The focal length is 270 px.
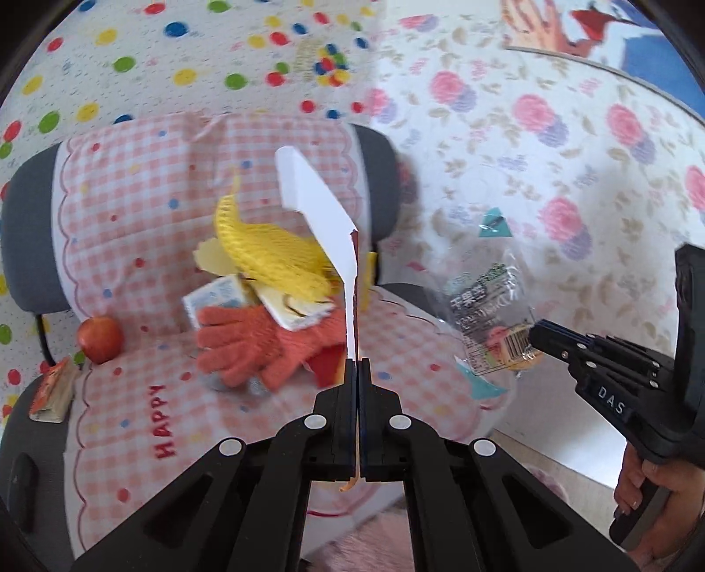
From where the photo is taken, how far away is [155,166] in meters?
0.28

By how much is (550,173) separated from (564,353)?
57.4 centimetres

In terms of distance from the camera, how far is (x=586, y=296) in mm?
488

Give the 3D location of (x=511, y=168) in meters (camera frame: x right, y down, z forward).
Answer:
(0.390, -0.330, 0.537)

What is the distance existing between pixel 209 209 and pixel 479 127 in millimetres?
660

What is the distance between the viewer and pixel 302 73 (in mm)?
513

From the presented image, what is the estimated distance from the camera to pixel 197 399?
242mm

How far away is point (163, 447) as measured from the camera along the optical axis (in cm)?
18.4

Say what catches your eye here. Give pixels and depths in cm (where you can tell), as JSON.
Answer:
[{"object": "clear crinkly plastic snack wrapper", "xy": [489, 317]}, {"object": "fuzzy orange knitted glove", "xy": [260, 348], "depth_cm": 28.4}, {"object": "small white carton", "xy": [216, 299], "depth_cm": 26.9}, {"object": "pink gingham cloth", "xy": [141, 220], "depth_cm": 28.5}, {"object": "yellow foam fruit net", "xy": [269, 255]}, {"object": "round red apple", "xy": [100, 340]}]

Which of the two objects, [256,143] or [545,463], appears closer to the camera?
[256,143]

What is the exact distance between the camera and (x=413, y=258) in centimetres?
82.3

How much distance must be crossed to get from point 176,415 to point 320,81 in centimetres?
80.7

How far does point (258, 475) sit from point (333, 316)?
26.3cm

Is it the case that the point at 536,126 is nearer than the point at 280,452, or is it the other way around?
the point at 280,452

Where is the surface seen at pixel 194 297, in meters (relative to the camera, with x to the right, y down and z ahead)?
(-0.170, -0.003, 0.251)

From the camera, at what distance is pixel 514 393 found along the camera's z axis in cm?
33.3

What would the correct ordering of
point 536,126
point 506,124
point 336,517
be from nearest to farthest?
point 336,517, point 536,126, point 506,124

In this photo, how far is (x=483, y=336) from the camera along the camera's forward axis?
215 millimetres
